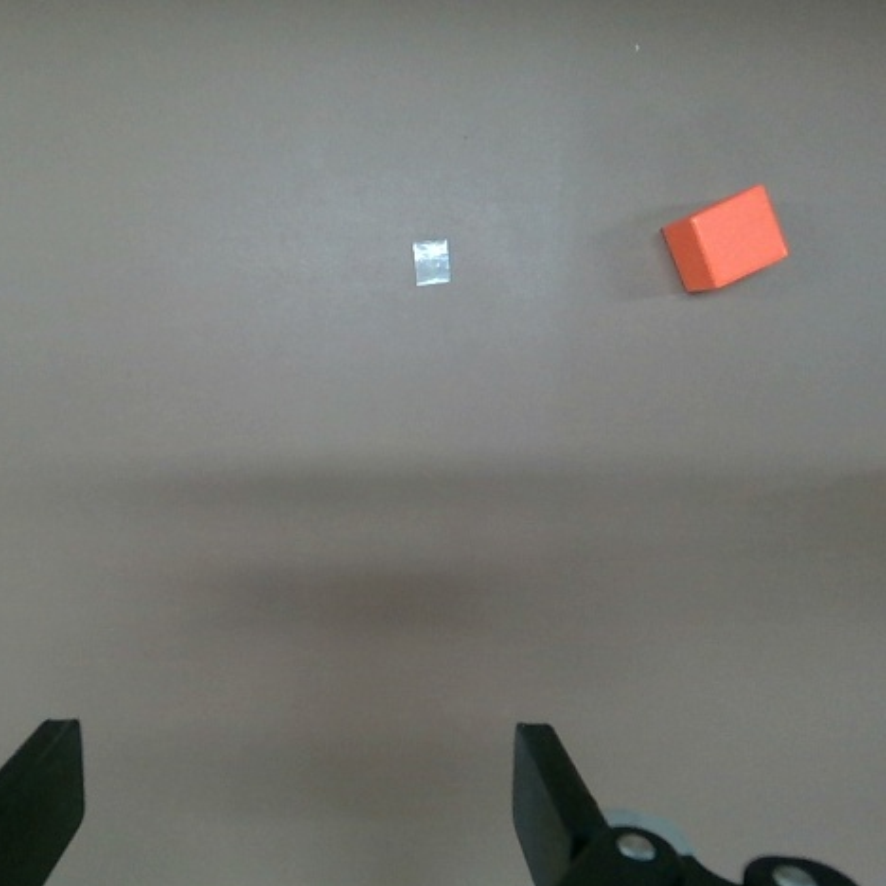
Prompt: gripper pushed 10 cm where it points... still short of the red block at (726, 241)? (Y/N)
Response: Y

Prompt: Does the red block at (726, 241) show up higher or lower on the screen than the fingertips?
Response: higher

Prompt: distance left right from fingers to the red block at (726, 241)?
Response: right: 25.2 cm

